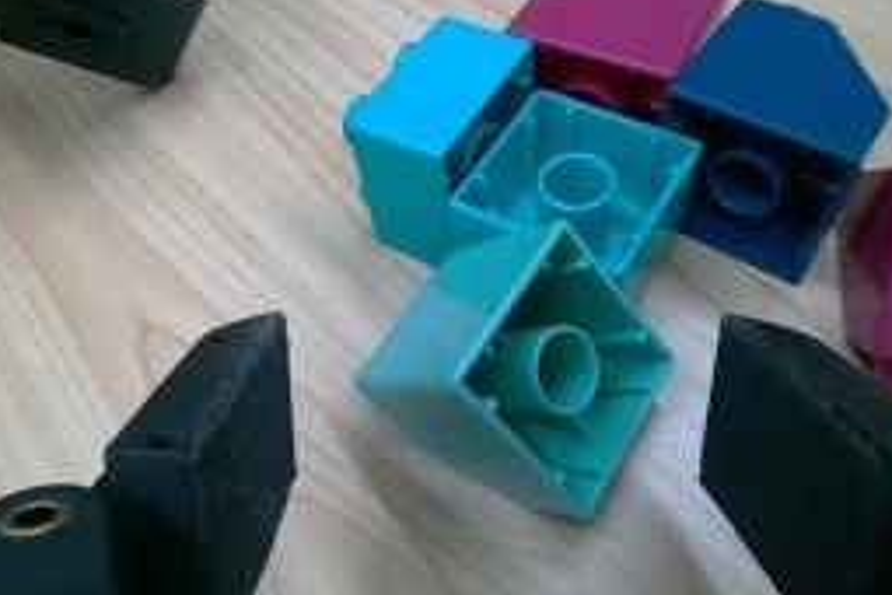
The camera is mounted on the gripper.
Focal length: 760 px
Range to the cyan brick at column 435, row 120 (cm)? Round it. It's 13 cm away.
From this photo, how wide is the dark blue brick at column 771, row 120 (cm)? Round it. About 3 cm, judging by the image.
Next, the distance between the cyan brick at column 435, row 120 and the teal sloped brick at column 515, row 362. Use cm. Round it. They're about 4 cm apart.
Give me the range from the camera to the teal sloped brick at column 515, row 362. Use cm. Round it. 11 cm from the camera.
